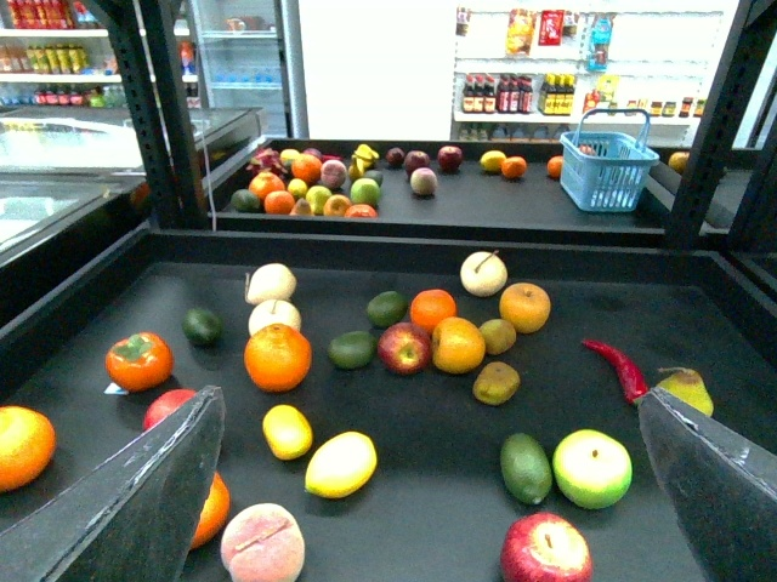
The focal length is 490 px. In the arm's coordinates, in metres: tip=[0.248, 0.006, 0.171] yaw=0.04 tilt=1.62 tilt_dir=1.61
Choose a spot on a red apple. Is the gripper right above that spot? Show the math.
Red apple: at (544, 551)
Going straight down, the gripper lands: below the picture
Gap right in the picture ≈ 0.128 m
Gap up in the picture ≈ 0.212 m
Picture right, in the arm's axes = (cos(yaw), sin(yaw)) = (cos(0.04), sin(0.04)) = (0.999, 0.040)
Picture up, in the arm's axes = (-sin(yaw), cos(yaw)) = (-0.040, 0.999)
Move = gap right * picture right + gap up * picture up = 0.128 * (0.999, 0.040) + 0.212 * (-0.040, 0.999) = (0.119, 0.217) m
New position = tip + move = (0.248, 0.006) + (0.119, 0.217) = (0.367, 0.223) m
Distance to move = sqrt(0.119^2 + 0.217^2) = 0.247 m
Lined up (within 0.02 m)? 0.247 >= 0.02, so no
